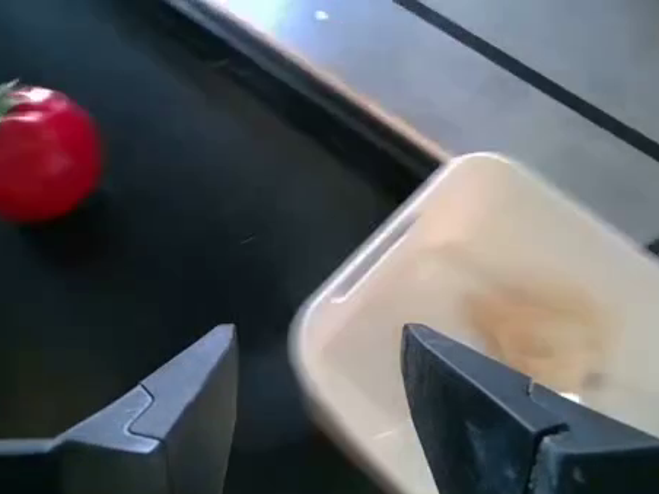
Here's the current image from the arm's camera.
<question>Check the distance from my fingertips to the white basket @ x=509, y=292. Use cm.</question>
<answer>Approx. 18cm</answer>
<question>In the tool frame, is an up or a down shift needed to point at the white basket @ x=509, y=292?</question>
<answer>Down</answer>
